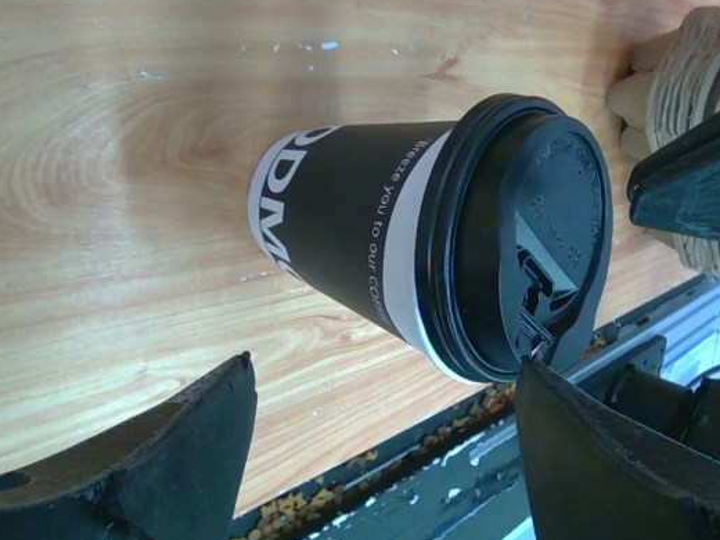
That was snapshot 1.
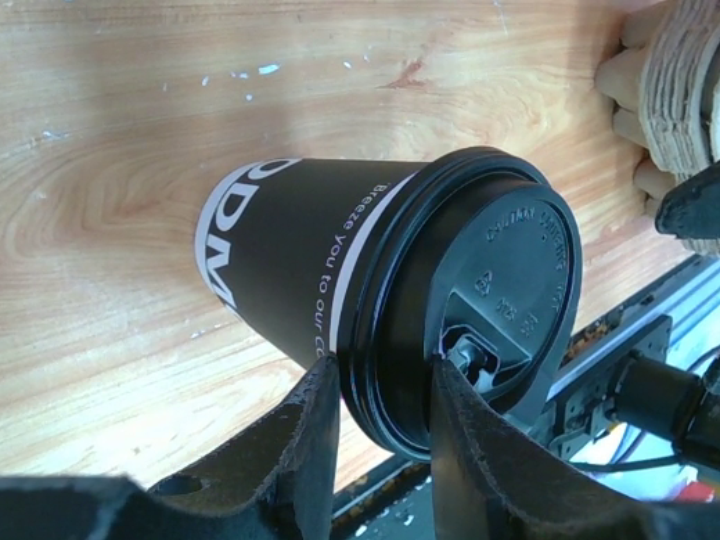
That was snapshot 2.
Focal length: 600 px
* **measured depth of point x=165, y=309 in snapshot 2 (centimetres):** 22.3
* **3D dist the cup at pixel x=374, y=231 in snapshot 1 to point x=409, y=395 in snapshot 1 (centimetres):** 19.4
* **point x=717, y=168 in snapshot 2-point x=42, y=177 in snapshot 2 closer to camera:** point x=717, y=168 in snapshot 2
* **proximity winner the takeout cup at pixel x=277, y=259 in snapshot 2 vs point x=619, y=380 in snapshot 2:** takeout cup at pixel x=277, y=259 in snapshot 2
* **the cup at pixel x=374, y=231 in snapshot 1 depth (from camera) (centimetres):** 17.7
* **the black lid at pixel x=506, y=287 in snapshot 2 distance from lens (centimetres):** 15.9
